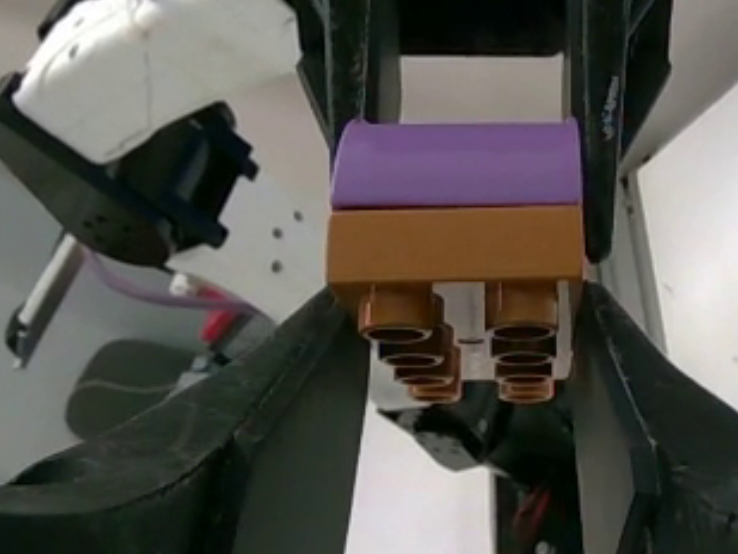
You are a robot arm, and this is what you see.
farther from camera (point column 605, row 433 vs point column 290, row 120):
Point column 290, row 120.
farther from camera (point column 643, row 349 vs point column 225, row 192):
Point column 225, row 192.
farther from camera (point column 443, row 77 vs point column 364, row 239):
Point column 443, row 77.
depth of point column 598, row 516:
10.1 cm.
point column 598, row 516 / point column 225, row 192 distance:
44.1 cm.
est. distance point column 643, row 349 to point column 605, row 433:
1.8 cm.
